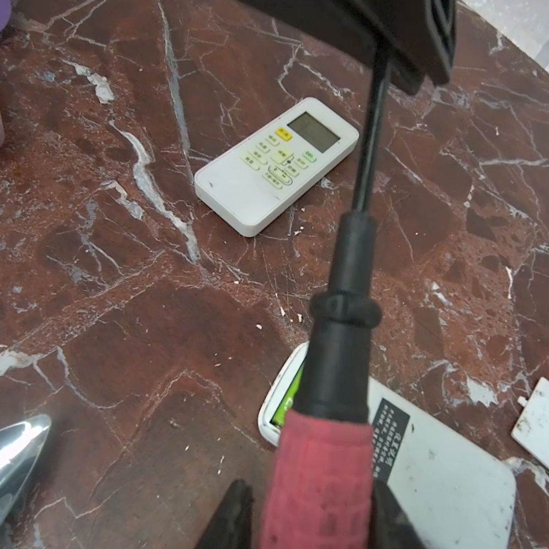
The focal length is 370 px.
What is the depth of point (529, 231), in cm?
31.1
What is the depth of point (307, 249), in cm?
25.6
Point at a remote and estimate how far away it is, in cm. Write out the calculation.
Pixel: (259, 177)
Opposite edges: (252, 134), (303, 193)
Apparent size = √((303 - 252)² + (193 - 134)²) = 78 px
Real size ≈ 5.7 cm
Depth = focal length · real size / apparent size = 370 · 5.7 / 78 = 27.0 cm
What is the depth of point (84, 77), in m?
0.287
